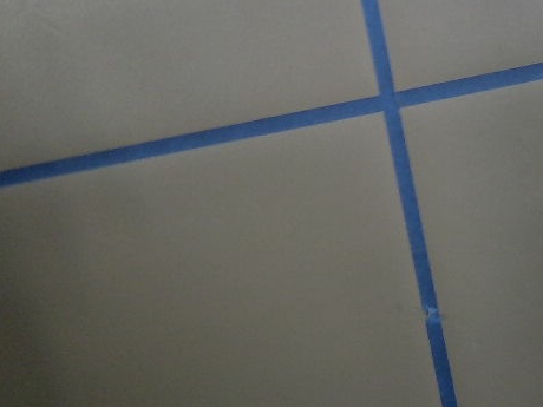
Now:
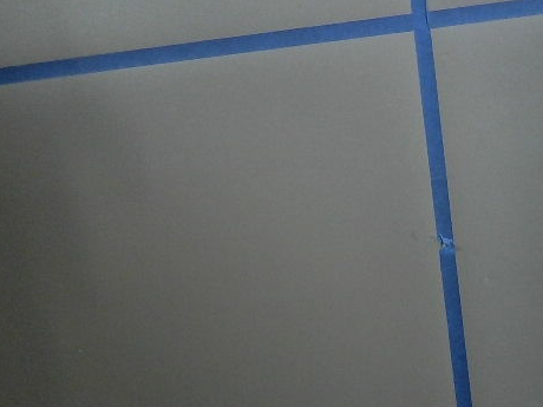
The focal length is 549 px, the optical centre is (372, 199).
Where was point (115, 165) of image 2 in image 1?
[117, 192]
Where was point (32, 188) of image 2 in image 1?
[29, 217]
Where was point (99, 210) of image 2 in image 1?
[102, 239]
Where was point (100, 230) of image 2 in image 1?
[104, 260]
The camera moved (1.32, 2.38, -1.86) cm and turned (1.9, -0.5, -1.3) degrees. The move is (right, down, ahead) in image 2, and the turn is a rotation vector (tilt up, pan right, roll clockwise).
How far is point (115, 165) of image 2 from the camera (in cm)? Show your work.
In image 1: (117, 192)
Lens distortion: small
With the camera's turn undone = (117, 192) rotated by (-1.9, 0.5, 1.3) degrees = (123, 204)
Shift in y = 204 - 165 = 39 px
Pixels from centre = 204 - 199 = 5 px
Depth = (focal length * move down - pixels from centre * move ahead) / shift = (549 * 2.38 - 5 * (-1.86)) / 39 = (1306.62 - (-9.3)) / 39 = 1315.92 / 39 = 33.7 cm
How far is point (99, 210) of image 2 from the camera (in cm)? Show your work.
In image 1: (102, 239)
Lens distortion: small
With the camera's turn undone = (102, 239) rotated by (-1.9, 0.5, 1.3) degrees = (106, 251)
Shift in y = 251 - 210 = 41 px
Pixels from centre = 251 - 199 = 52 px
Depth = (focal length * move down - pixels from centre * move ahead) / shift = (549 * 2.38 - 52 * (-1.86)) / 41 = (1306.62 - (-96.72)) / 41 = 1403.34 / 41 = 34.2 cm
